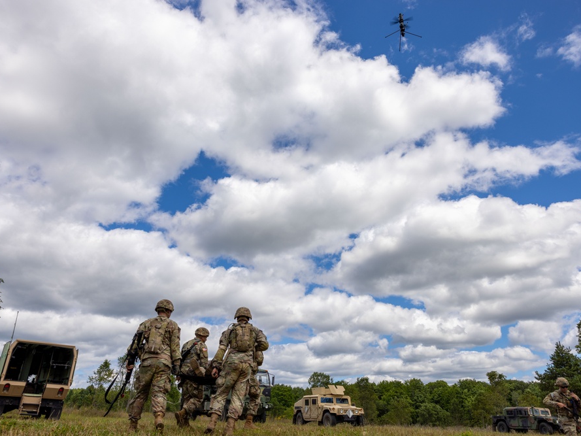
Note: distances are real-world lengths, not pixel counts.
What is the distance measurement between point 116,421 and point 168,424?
107 inches

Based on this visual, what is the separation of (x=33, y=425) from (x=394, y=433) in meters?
7.91

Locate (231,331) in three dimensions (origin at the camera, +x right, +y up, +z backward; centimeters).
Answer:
(-133, -257, -905)

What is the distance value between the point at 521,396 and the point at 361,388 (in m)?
24.8

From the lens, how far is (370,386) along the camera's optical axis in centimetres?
7362

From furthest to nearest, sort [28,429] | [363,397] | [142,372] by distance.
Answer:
[363,397]
[142,372]
[28,429]

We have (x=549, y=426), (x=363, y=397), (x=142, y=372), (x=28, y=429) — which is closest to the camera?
(x=28, y=429)

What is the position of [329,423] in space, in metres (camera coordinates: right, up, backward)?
(2.02, -10.73, -21.02)

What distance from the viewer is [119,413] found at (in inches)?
921

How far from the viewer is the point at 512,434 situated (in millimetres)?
15882

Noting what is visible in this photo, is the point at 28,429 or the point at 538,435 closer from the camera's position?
the point at 28,429

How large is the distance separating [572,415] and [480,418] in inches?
2202

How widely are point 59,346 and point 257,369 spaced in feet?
30.3

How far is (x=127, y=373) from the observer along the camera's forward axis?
8516 millimetres

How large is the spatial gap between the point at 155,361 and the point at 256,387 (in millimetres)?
3752

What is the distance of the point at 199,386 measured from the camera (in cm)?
1026

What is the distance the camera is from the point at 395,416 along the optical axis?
6157cm

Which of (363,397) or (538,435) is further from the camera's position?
(363,397)

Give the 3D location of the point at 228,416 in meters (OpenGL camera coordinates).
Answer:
(-1.27, -4.05, -8.17)

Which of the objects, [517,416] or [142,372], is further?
[517,416]

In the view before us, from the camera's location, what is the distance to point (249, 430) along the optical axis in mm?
9143

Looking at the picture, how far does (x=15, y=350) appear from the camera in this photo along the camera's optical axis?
13.9 metres

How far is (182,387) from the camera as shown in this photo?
1025cm
